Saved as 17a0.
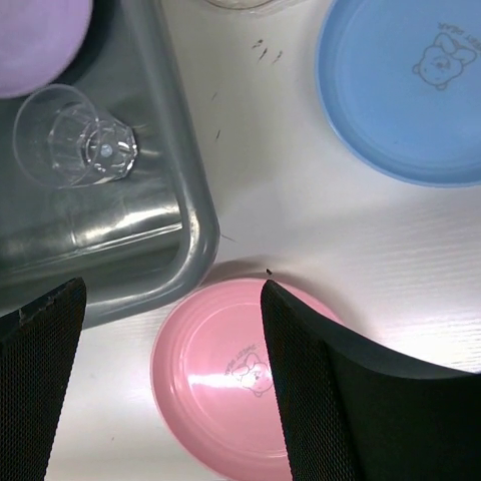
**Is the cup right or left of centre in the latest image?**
Left.

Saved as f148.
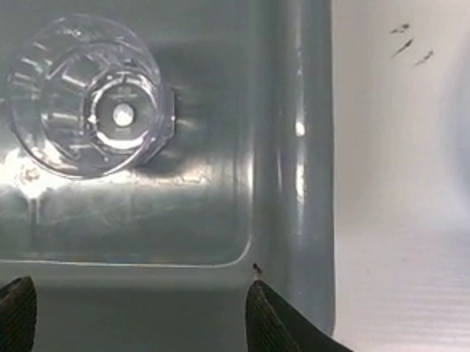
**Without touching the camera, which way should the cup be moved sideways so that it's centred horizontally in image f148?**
Right.

